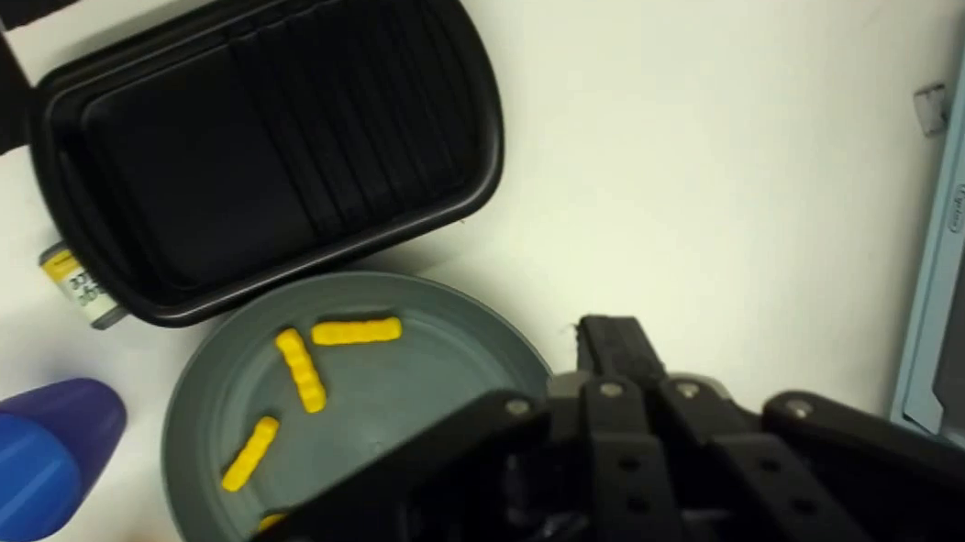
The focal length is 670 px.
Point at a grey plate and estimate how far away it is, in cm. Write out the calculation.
Position in the image: (400, 381)
Edges: (170, 501), (473, 299)
Size in the image = √((473 - 170)² + (501 - 299)²) = 364 px
True size ≈ 22.6 cm
Depth = focal length × true size / size in the image = 670 × 22.6 / 364 = 41.6 cm
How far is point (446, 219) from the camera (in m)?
0.383
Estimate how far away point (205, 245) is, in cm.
40.8
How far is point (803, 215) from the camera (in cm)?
41.7
